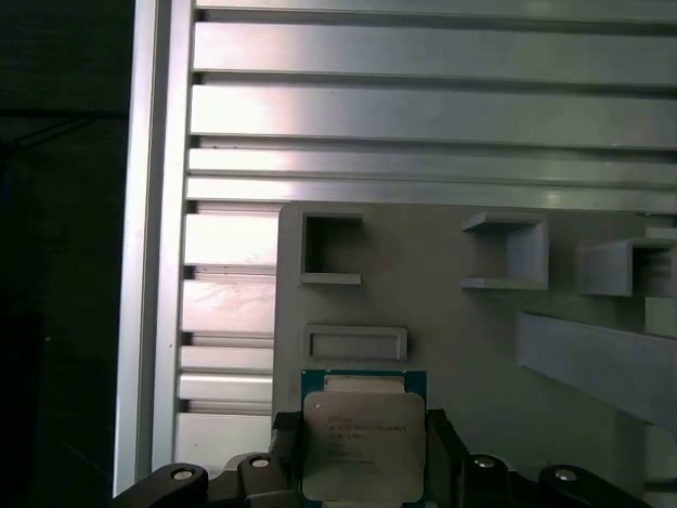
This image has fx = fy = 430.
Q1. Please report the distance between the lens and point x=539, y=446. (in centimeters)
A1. Roughly 25 centimeters.

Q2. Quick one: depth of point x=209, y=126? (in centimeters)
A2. Roughly 26 centimeters.

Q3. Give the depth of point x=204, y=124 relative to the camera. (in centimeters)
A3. Roughly 26 centimeters.

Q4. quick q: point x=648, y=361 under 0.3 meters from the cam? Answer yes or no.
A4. Yes.

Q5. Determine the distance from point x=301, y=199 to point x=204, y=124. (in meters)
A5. Roughly 0.08 meters.

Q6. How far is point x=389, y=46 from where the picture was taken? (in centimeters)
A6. Roughly 27 centimeters.

